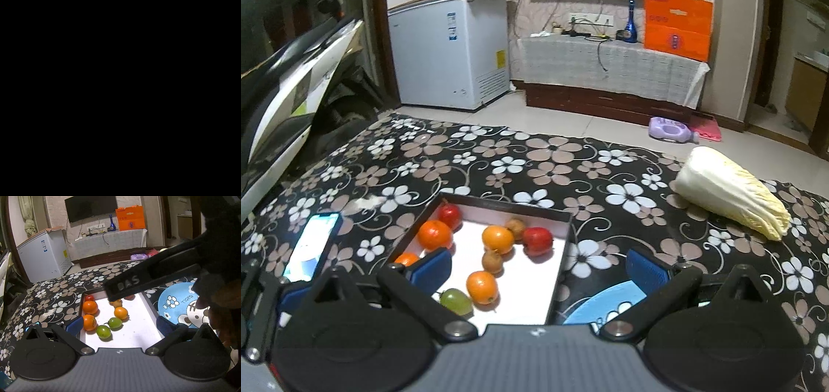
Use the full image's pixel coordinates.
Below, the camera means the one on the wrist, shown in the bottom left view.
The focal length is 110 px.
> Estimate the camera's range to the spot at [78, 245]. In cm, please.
Close to 163.3cm.
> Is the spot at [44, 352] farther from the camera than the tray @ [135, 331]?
no
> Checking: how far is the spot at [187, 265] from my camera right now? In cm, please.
Looks like 6.0cm.
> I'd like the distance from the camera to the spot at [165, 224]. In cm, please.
Estimated at 181.8cm.
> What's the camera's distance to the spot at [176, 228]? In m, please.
About 2.818m from the camera.
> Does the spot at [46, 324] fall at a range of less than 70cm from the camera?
yes
